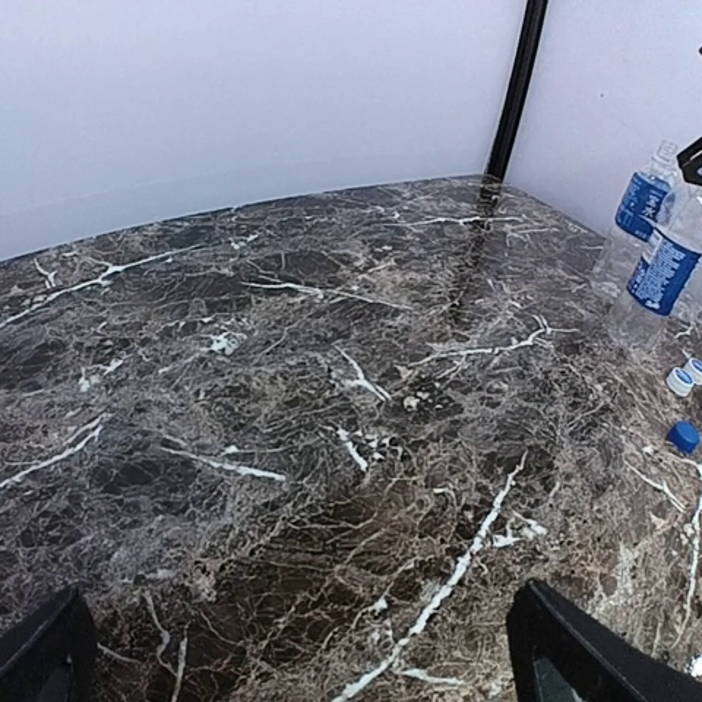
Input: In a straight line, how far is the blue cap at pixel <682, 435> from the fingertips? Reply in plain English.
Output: 17.4 inches, roughly.
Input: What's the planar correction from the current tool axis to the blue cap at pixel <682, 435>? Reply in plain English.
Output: You'd move 13.9 inches to the right and 5.0 inches down.
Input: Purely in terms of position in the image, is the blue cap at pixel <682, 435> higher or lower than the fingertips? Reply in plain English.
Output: The blue cap at pixel <682, 435> is higher in the image.
